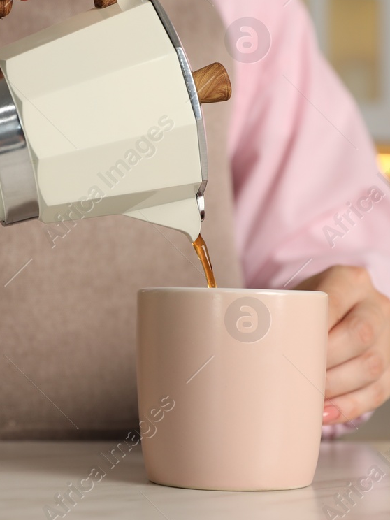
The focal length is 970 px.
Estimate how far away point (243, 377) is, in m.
0.50
